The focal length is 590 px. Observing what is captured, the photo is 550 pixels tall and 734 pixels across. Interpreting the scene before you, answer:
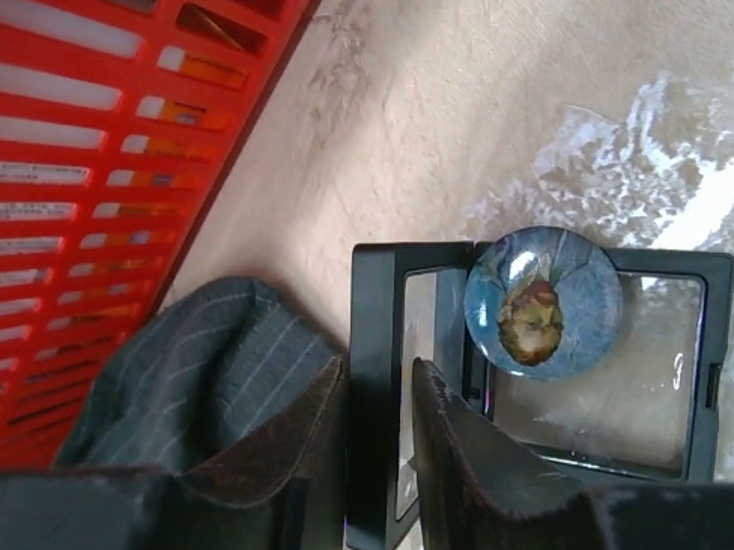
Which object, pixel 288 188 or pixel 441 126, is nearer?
pixel 441 126

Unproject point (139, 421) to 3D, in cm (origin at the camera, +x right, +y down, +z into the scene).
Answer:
(-10.5, 6.7, 27.1)

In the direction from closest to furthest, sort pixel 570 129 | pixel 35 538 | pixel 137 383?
pixel 35 538 < pixel 570 129 < pixel 137 383

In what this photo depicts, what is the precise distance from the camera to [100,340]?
269mm

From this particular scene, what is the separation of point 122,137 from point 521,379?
0.151 meters

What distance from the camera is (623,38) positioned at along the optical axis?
167mm

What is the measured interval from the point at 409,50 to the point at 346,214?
0.062 meters

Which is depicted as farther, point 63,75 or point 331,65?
point 331,65

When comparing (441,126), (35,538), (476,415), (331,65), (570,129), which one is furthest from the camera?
(331,65)

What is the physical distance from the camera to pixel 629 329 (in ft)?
0.553

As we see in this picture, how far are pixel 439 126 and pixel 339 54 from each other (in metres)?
0.052

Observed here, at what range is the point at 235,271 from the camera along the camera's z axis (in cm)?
26.0

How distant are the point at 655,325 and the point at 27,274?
0.678 ft

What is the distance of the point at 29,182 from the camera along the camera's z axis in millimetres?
185

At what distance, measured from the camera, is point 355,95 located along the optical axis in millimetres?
220

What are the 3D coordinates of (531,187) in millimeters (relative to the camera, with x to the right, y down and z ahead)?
(51, -27, 184)

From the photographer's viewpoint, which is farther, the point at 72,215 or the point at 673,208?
the point at 72,215

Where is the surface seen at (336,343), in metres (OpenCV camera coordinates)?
(-0.012, 0.027, 0.228)

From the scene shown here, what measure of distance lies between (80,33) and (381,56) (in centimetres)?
9.7

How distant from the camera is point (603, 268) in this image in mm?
154

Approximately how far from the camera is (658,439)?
165 millimetres

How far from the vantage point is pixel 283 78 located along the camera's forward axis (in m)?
0.239
